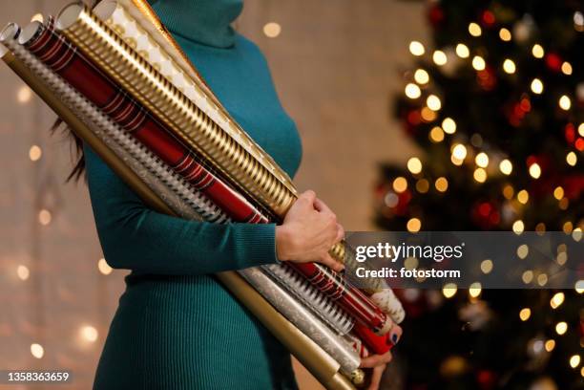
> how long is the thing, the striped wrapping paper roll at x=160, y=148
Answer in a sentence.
The span of the striped wrapping paper roll at x=160, y=148 along its longest direction is 2 feet.
